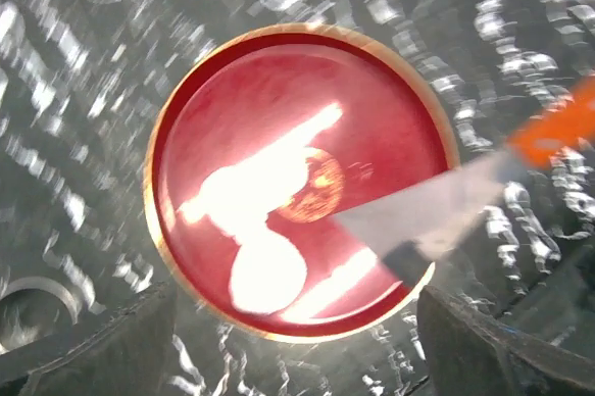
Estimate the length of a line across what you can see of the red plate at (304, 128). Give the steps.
True span ≈ 30.2 cm
Edges: (245, 326), (344, 30)
Span in pixels = √((344 - 245)² + (326 - 30)²) = 312 px
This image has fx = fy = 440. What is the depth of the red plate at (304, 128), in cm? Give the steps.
Depth = focal length · true span / span in pixels = 440 · 30.2 / 312 = 42.6 cm
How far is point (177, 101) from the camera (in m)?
0.41
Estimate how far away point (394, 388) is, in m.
0.46
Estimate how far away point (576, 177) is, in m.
0.50
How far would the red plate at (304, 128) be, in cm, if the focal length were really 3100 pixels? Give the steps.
Depth = focal length · true span / span in pixels = 3100 · 30.2 / 312 = 300.1 cm
